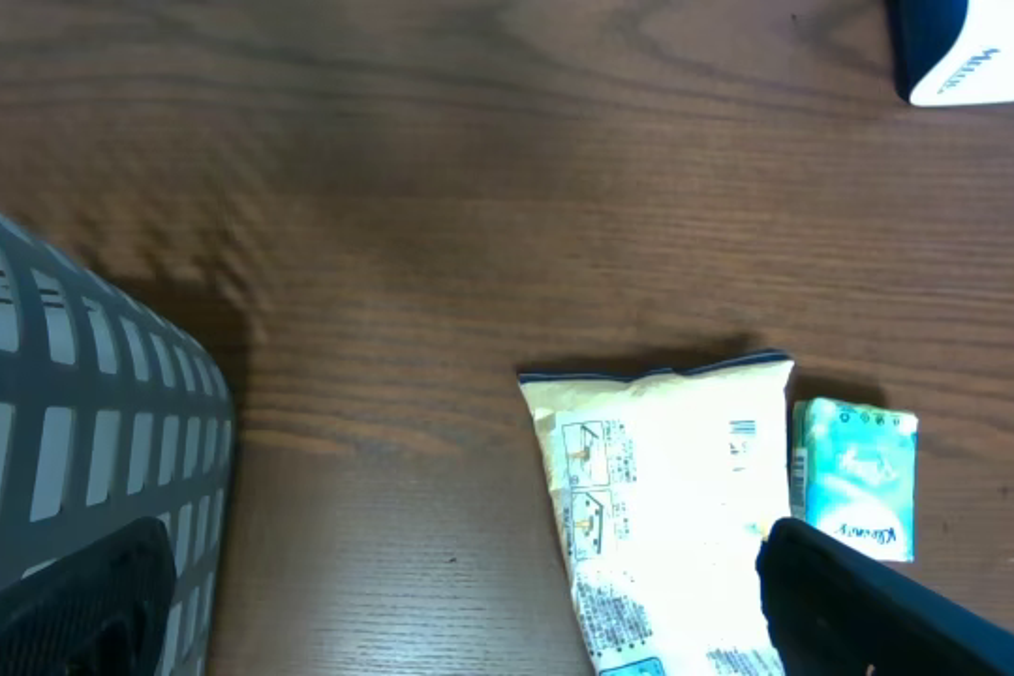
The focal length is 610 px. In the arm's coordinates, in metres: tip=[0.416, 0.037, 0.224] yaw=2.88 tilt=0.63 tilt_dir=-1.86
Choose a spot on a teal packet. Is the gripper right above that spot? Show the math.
Teal packet: at (855, 440)
Going straight down, the gripper lands at: (450, 476)
Gap right in the picture ≈ 0.199 m
Gap up in the picture ≈ 0.020 m
Picture right, in the arm's axes = (cos(yaw), sin(yaw)) = (cos(2.88), sin(2.88)) = (-0.966, 0.259)
Picture up, in the arm's axes = (-sin(yaw), cos(yaw)) = (-0.259, -0.966)
Move = gap right × picture right + gap up × picture up = 0.199 × (-0.966, 0.259) + 0.020 × (-0.259, -0.966) = (-0.197, 0.032) m
New position = tip + move = (0.416, 0.037) + (-0.197, 0.032) = (0.219, 0.069) m
Distance to move = √((-0.197)² + 0.032²) = 0.200 m
Lined up (within 0.02 m)? 0.200 ≥ 0.02, so no
